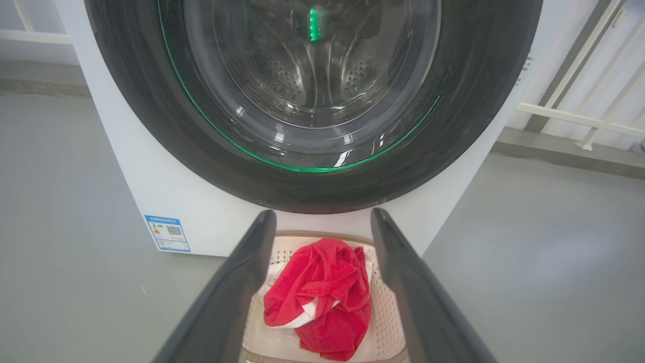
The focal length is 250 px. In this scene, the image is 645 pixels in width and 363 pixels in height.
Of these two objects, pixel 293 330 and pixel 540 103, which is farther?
pixel 540 103

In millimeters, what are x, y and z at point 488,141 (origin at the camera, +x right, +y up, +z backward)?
(265, 86, -392)

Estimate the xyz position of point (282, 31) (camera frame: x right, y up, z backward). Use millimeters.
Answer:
(-56, 221, -326)

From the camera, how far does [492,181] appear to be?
3.685ft

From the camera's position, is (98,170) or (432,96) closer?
(432,96)

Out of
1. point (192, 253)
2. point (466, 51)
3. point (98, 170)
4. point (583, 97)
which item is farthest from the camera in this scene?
point (583, 97)

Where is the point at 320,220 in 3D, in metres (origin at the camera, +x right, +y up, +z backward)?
(-0.008, -0.053, -0.500)

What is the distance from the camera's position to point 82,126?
0.930m

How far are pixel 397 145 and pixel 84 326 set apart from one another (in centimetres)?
67.4

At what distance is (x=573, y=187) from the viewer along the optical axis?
1179mm

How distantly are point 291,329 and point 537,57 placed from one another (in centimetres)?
58.7

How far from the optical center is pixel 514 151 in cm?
135.3

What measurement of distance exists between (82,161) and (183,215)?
622 millimetres

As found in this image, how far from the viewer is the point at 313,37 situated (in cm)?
32.6

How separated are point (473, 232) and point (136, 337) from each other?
968 millimetres

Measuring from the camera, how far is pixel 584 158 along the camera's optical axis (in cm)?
131.9

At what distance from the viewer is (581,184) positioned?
1.221 metres

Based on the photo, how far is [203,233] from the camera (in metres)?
0.539

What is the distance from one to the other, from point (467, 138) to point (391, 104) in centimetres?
11.7

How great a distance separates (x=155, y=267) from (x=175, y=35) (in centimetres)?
51.4

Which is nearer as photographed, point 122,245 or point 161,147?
point 161,147

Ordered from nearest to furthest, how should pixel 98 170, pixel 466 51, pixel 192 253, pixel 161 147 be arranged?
pixel 466 51, pixel 161 147, pixel 192 253, pixel 98 170

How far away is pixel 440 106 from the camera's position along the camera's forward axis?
1.039 ft
